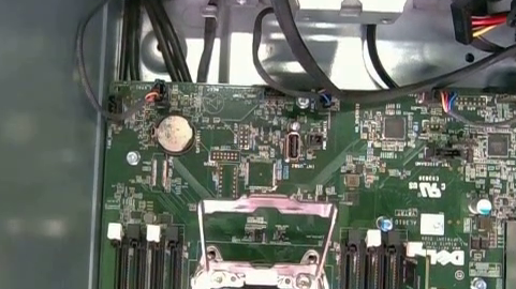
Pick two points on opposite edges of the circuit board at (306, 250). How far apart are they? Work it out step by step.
True size ≈ 22.5 cm
Endpoints: (100, 247), (504, 254)
Size in pixels = √((504 - 100)² + (254 - 247)²) = 404 px
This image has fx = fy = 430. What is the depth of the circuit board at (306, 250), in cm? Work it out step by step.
Distance = focal length · true size / size in pixels = 430 · 22.5 / 404 = 23.9 cm
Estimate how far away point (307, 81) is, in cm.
24.7
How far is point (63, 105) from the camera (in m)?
0.192
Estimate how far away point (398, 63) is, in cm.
25.2
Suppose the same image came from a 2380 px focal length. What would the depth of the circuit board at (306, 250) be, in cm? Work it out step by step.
Distance = focal length · true size / size in pixels = 2380 · 22.5 / 404 = 132.5 cm
